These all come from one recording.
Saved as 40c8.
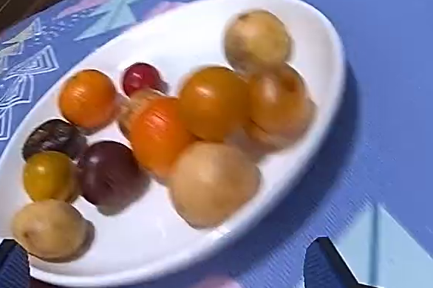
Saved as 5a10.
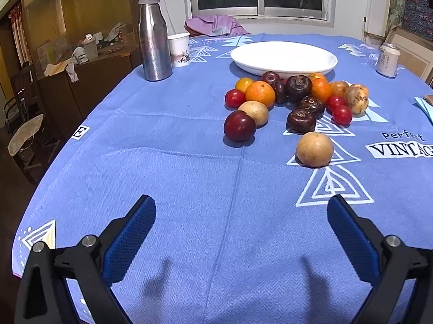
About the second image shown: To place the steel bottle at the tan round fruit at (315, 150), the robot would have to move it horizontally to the right in the image.
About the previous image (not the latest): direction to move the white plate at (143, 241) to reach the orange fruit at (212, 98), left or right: right
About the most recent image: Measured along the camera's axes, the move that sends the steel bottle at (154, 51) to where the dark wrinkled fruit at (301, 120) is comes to 11 inches right, 7 inches down and 5 inches back.
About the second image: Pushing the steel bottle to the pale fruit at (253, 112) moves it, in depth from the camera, closer
